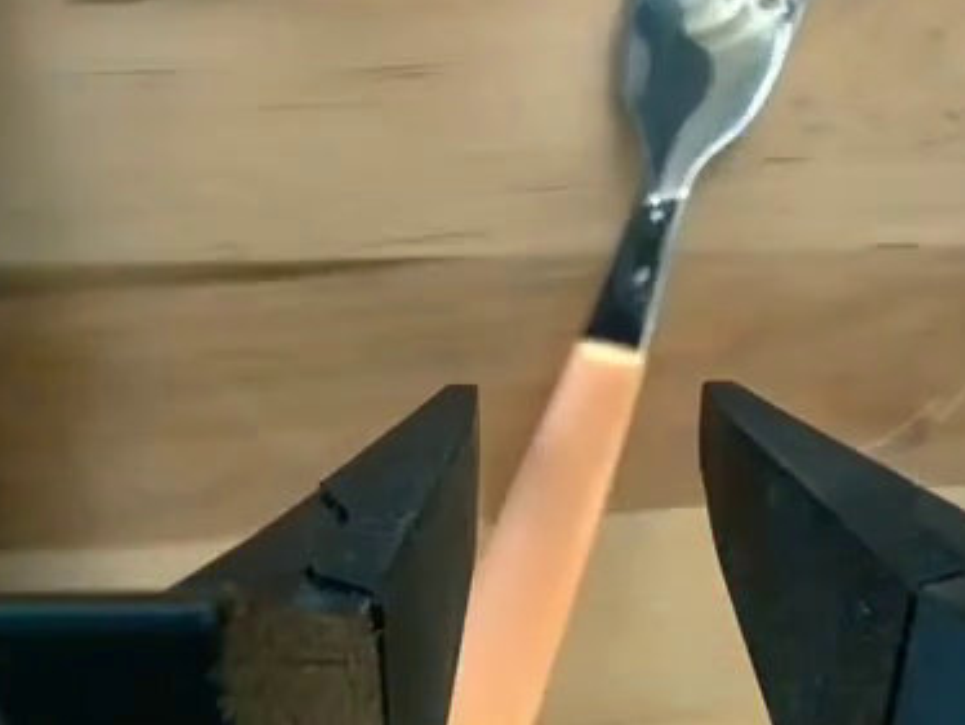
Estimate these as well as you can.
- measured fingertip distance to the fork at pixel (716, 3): 5.9 cm
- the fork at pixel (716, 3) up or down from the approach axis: up
